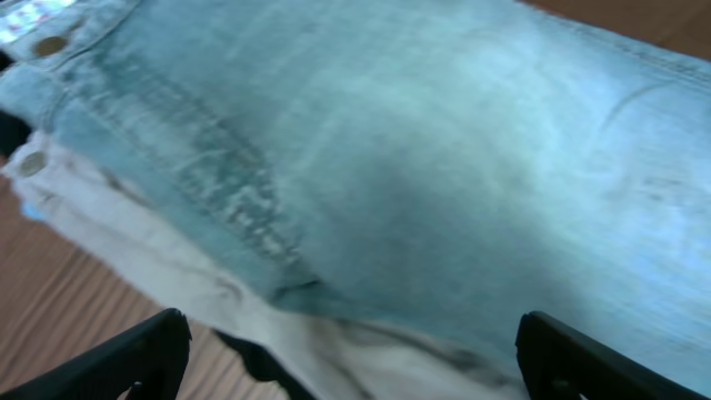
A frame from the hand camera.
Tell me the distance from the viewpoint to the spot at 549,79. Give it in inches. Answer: 8.1 in or so.
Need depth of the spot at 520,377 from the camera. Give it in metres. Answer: I'd say 0.174 m.
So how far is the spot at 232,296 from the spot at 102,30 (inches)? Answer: Roughly 7.2 in in a straight line.
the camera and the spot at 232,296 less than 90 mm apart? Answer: No.
